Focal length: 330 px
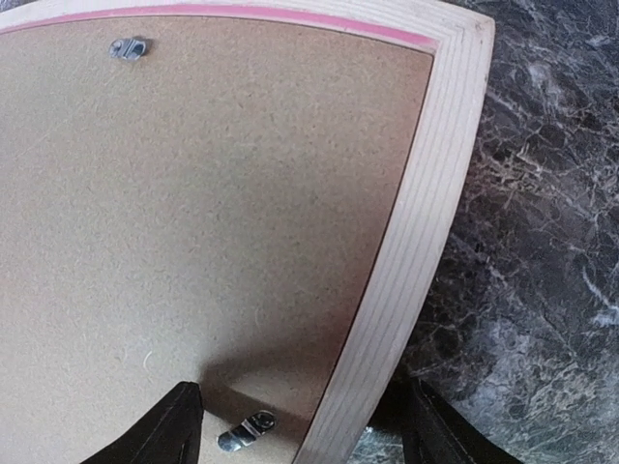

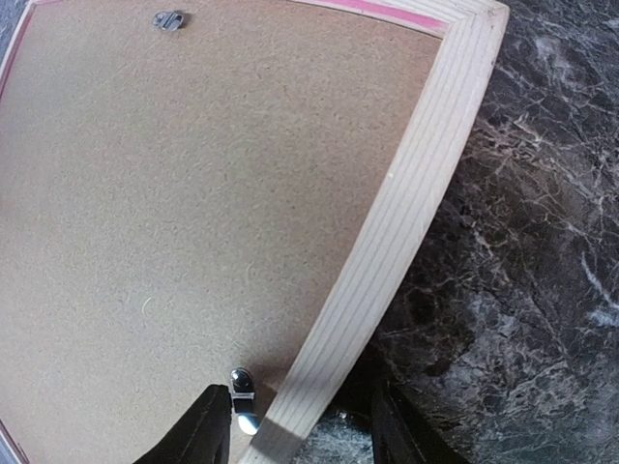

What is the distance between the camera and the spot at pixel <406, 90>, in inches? 3.4 inches
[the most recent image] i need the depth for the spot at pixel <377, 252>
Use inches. 3.5 inches
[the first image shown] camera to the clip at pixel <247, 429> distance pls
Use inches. 3.4 inches
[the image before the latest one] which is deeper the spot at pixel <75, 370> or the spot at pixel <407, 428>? The spot at pixel <75, 370>
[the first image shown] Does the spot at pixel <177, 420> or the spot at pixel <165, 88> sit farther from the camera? The spot at pixel <165, 88>
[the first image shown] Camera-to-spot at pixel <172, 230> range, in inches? 3.8 inches
